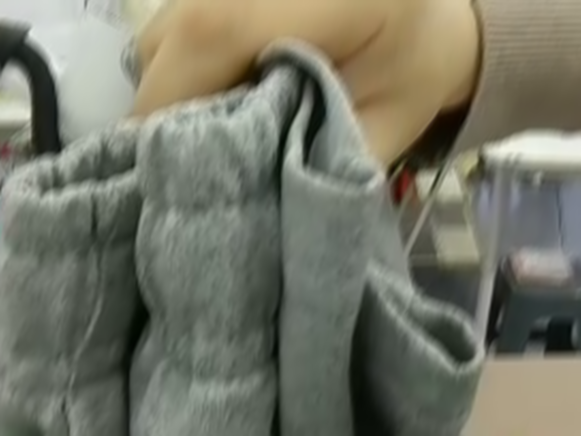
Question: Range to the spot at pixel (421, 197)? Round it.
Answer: ~300 centimeters

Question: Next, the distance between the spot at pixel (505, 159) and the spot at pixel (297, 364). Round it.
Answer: ~173 centimeters

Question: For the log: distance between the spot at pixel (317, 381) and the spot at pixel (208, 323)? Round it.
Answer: ~2 centimeters

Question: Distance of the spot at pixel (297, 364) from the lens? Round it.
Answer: ~11 centimeters

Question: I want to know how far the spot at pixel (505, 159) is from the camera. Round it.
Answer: ~176 centimeters

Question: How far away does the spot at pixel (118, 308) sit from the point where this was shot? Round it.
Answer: ~12 centimeters

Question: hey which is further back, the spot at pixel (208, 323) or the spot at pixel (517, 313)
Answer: The spot at pixel (517, 313)

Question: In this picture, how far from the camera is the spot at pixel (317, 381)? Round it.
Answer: ~11 centimeters

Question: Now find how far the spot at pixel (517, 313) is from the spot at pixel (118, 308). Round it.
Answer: ~215 centimeters

